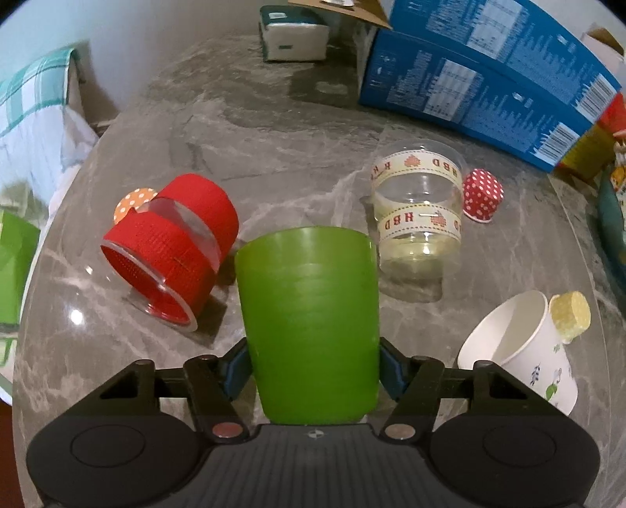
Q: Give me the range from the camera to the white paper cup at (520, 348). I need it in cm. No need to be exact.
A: 12 centimetres
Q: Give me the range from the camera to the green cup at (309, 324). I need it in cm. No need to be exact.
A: 11 centimetres
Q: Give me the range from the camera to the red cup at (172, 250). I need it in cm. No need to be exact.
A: 12 centimetres
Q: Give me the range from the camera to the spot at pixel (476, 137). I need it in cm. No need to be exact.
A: 30 centimetres
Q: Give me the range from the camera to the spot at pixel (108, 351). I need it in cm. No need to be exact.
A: 16 centimetres
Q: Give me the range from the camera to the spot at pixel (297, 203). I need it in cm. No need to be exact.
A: 22 centimetres
